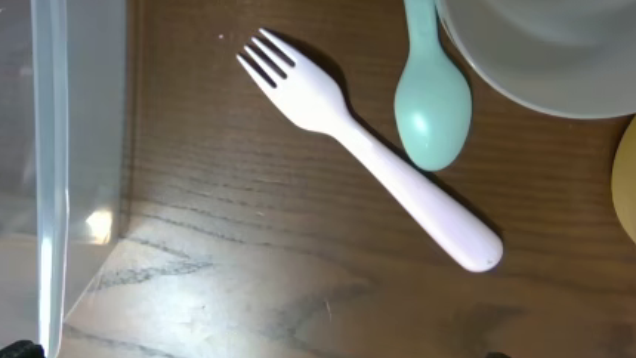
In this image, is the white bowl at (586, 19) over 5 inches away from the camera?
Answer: yes
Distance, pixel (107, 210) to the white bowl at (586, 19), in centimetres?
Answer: It comes to 23.8 centimetres.
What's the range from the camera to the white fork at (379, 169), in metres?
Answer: That's 0.234 metres.
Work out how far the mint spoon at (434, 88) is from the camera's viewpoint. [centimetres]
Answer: Roughly 22.2 centimetres from the viewpoint.
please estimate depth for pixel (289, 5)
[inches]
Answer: I'd say 8.6 inches.
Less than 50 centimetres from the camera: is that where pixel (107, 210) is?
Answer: yes
